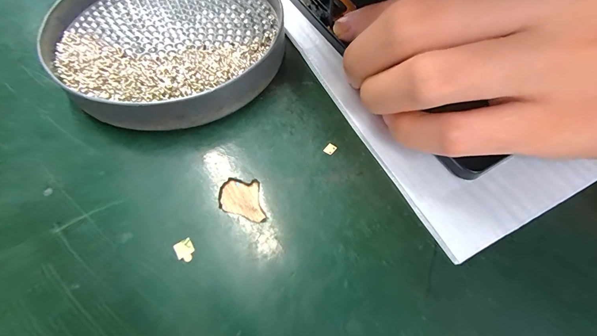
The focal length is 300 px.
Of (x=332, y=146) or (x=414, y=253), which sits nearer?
(x=414, y=253)

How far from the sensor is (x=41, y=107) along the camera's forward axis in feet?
0.490

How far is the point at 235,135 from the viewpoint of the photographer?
0.455 feet

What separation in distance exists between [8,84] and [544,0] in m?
0.229

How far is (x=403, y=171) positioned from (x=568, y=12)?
0.072 meters

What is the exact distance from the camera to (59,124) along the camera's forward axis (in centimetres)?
14.5

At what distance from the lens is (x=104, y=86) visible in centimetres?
13.9

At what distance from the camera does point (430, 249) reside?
0.367 ft

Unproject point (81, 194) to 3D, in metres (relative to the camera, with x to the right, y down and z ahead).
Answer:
(-0.088, 0.011, 0.125)

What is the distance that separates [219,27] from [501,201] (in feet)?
0.525

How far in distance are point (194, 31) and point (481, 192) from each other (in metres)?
0.160

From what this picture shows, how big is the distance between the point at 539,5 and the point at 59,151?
0.186 meters

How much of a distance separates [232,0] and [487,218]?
0.566 feet

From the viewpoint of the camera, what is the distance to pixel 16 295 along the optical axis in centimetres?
10.2

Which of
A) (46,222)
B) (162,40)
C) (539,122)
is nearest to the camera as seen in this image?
(539,122)

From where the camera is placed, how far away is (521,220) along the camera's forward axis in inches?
4.54

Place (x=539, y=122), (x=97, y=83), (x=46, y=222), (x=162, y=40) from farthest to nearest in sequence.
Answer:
(x=162, y=40) → (x=97, y=83) → (x=46, y=222) → (x=539, y=122)

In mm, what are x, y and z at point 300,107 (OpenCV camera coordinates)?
(1, -29, 146)

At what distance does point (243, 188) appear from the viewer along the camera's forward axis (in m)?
0.128

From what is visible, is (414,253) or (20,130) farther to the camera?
(20,130)

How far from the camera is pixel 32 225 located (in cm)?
11.7

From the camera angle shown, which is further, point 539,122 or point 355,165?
point 355,165

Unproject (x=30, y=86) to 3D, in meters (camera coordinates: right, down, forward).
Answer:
(-0.136, -0.041, 0.157)
